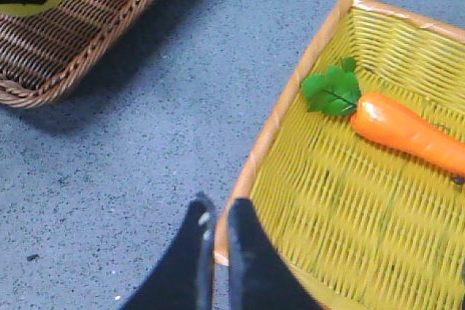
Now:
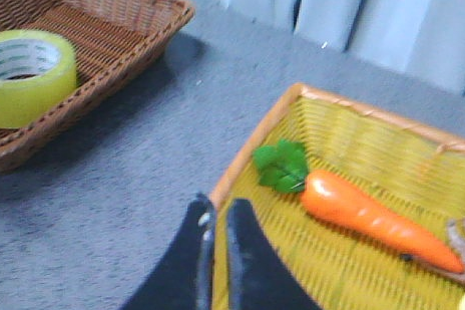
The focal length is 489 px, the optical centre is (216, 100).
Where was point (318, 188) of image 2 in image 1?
[370, 112]
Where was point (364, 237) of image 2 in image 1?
[415, 157]
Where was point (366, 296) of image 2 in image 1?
[414, 216]
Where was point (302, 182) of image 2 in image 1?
[353, 105]
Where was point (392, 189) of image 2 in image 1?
[447, 102]
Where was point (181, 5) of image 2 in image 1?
out of view
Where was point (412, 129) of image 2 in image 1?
out of view
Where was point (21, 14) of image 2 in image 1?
out of view
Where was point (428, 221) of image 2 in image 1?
out of view
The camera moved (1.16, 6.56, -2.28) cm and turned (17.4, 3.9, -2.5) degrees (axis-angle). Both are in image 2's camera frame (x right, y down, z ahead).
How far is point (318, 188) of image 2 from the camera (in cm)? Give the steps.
Match in image 1: (370, 112)
Lens distortion: small
Without the rotation = (370, 112) rotated by (-17.4, -3.9, 2.5) degrees = (338, 271)
Disparity in y = 271 - 188 = 83 px
Pixels from centre = 271 - 100 = 171 px
Depth = (focal length * move down - pixels from centre * move ahead) / disparity = (489 * 6.56 - 171 * (-2.28)) / 83 = (3207.84 - (-389.88)) / 83 = 3597.72 / 83 = 43.3 cm
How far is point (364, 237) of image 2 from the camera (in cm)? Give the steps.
Match in image 1: (415, 157)
Lens distortion: small
Without the rotation = (415, 157) rotated by (-17.4, -3.9, 2.5) degrees = (387, 323)
Disparity in y = 323 - 237 = 86 px
Pixels from centre = 323 - 100 = 223 px
Depth = (focal length * move down - pixels from centre * move ahead) / disparity = (489 * 6.56 - 223 * (-2.28)) / 86 = (3207.84 - (-508.44)) / 86 = 3716.28 / 86 = 43.2 cm
